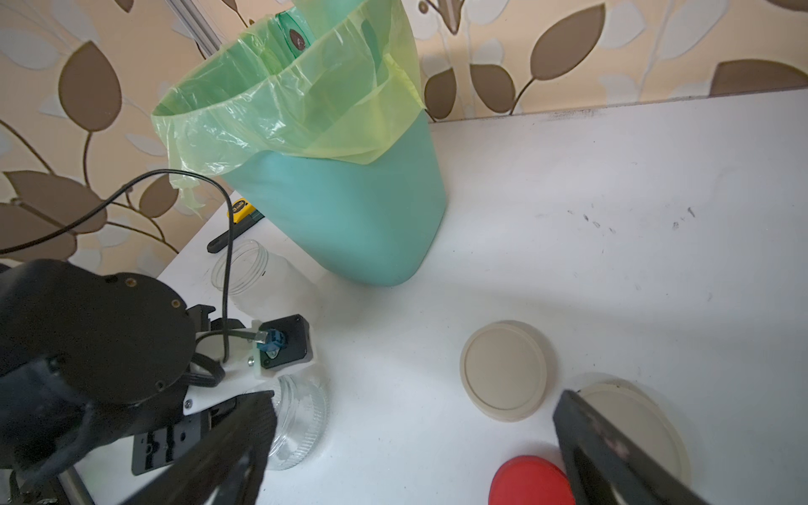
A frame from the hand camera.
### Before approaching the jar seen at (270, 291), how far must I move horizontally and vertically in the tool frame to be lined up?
In the end effector's frame, pointing the fingers straight at the jar seen at (270, 291) calls for a shift of 16.7 cm left and 10.3 cm down.

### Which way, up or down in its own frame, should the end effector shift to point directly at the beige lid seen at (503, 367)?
In the tool frame, pointing straight at the beige lid seen at (503, 367) requires the gripper to move down.

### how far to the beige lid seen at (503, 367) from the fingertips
The beige lid seen at (503, 367) sits 20.7 cm from the gripper's fingertips.

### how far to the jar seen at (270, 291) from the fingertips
The jar seen at (270, 291) sits 28.7 cm from the gripper's fingertips.

